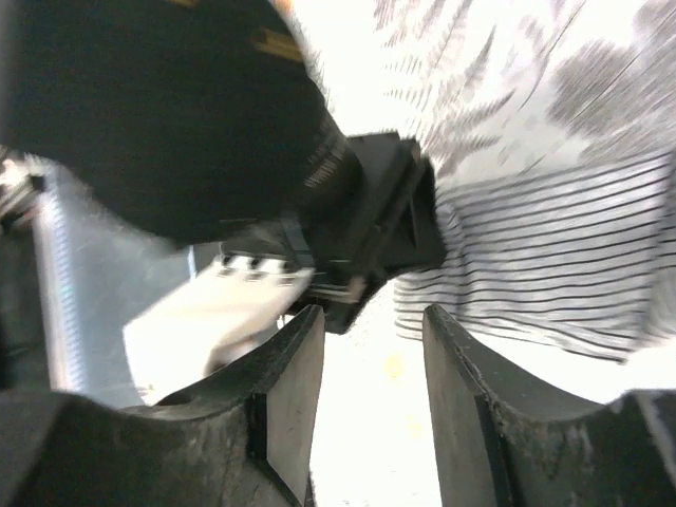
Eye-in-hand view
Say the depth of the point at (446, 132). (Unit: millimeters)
308 mm.

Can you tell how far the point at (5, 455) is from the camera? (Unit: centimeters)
3.3 cm.

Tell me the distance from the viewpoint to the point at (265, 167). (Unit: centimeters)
11.2 cm.

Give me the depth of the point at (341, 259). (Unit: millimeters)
181 mm.

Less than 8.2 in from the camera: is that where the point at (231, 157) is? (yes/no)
Yes.

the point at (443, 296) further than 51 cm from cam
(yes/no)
No.

